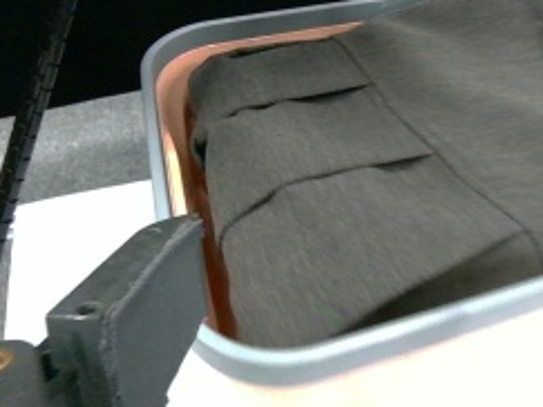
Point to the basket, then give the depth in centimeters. <166, 63>, 24.9 cm
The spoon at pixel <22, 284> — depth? no spoon in this image
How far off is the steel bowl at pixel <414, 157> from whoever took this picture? not found
